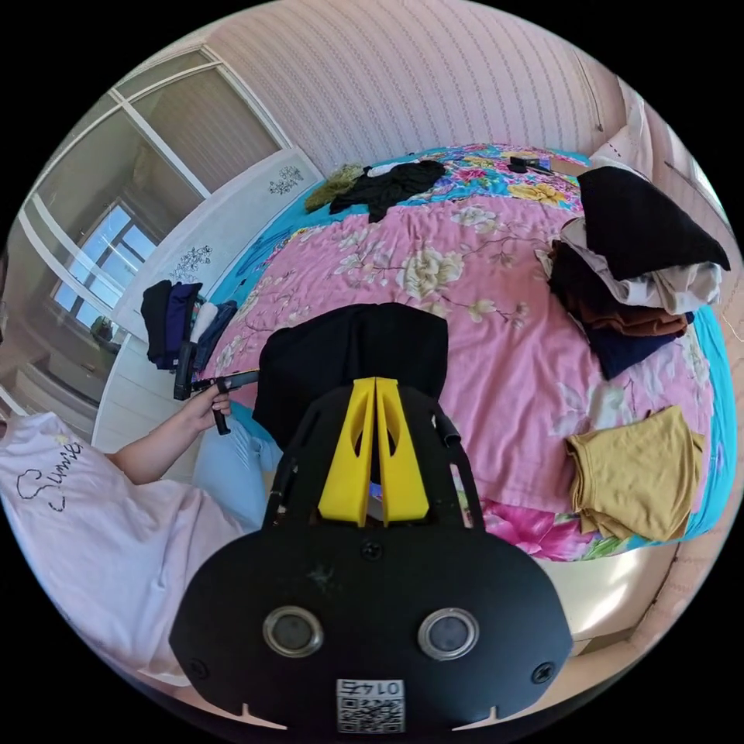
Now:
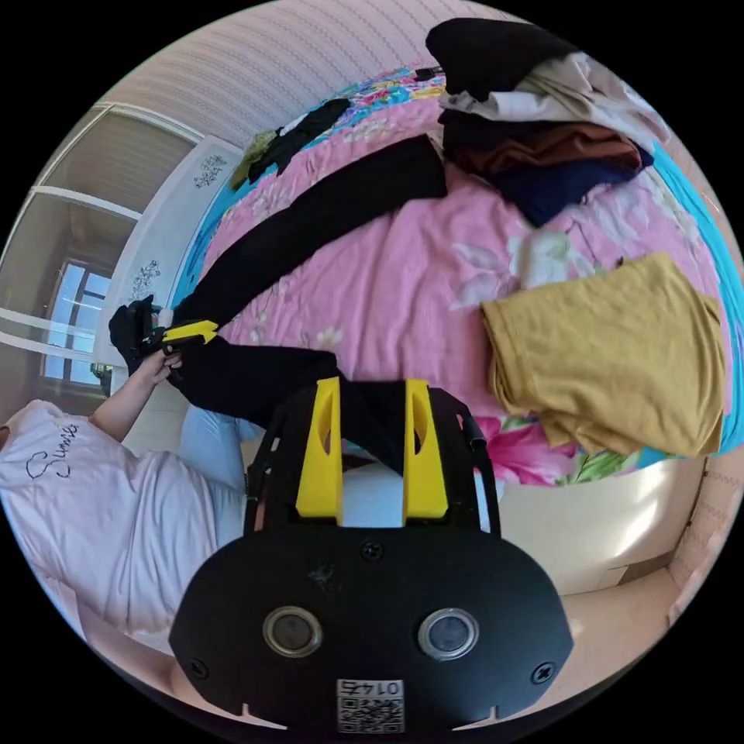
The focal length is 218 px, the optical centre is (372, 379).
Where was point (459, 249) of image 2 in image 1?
[560, 388]
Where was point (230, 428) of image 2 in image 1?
[256, 457]
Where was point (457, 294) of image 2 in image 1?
[554, 423]
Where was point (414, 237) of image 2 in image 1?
[529, 363]
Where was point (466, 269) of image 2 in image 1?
[564, 406]
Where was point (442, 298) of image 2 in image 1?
[544, 424]
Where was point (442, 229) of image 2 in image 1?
[550, 364]
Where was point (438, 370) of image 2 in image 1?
[531, 477]
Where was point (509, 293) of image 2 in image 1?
[583, 429]
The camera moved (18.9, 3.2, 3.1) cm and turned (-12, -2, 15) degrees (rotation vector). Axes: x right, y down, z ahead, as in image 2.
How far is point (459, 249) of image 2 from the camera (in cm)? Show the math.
Match in image 1: (560, 388)
Lens distortion: too large to triangulate
Depth ≈ 21.5 cm
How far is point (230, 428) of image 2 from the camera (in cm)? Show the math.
Match in image 1: (256, 457)
Lens distortion: too large to triangulate
Depth ≈ 61.6 cm
